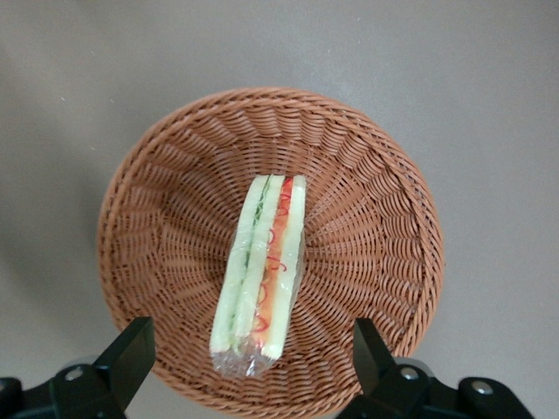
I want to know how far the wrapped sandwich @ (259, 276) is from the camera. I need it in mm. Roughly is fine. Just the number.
236
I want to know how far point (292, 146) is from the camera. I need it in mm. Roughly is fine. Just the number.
307
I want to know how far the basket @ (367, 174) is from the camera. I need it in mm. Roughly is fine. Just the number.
295
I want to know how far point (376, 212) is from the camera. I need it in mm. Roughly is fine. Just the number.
312
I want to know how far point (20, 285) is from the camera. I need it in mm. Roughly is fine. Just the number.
360
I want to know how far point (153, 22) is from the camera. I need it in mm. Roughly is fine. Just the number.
306
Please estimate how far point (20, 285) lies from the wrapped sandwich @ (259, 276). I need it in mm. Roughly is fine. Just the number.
293
